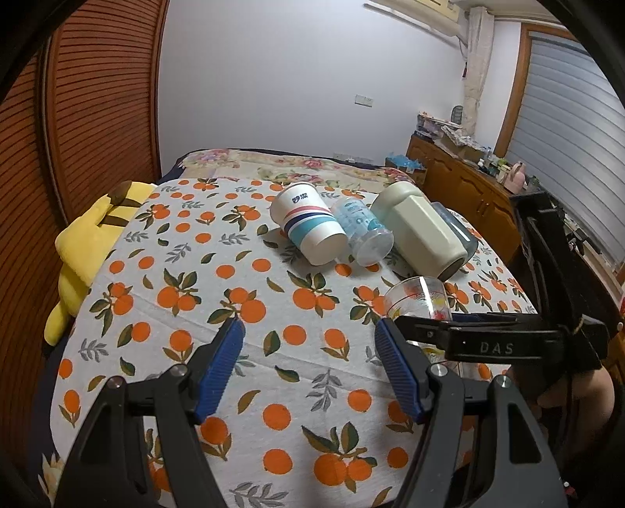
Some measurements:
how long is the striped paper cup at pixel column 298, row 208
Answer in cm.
around 10.2 cm
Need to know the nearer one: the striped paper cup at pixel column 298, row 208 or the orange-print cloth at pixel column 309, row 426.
the orange-print cloth
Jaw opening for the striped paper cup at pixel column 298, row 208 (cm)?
around 5.5 cm
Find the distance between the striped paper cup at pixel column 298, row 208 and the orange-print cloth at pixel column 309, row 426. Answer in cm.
around 21.7 cm
